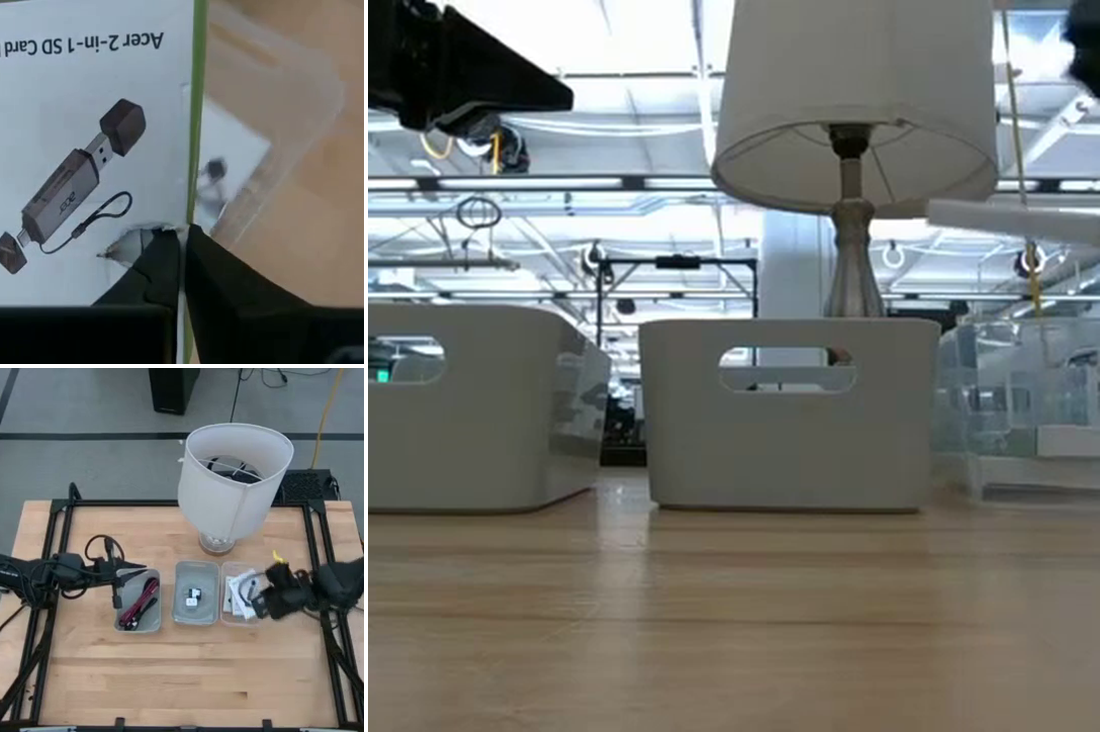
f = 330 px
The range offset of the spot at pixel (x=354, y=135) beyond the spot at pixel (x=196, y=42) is 159 mm.
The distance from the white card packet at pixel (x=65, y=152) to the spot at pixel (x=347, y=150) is 217 mm.
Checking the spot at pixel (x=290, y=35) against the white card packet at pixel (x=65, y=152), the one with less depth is the white card packet at pixel (x=65, y=152).
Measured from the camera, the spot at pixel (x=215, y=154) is 255 mm away.
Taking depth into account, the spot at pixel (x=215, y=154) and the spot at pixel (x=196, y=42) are 165 mm apart.
